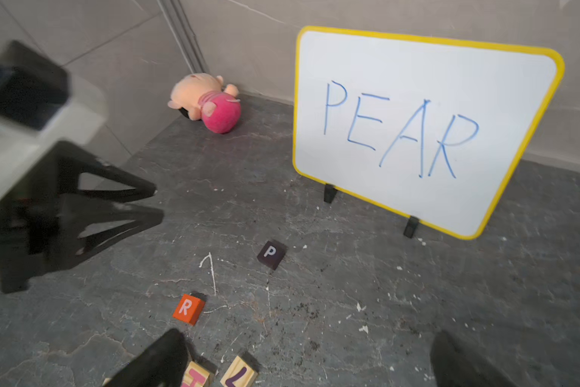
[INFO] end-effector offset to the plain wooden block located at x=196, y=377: 0.137 m to the left; 0.219 m down; 0.111 m forward
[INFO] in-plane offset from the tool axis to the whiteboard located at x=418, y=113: 0.127 m to the right; 0.032 m up
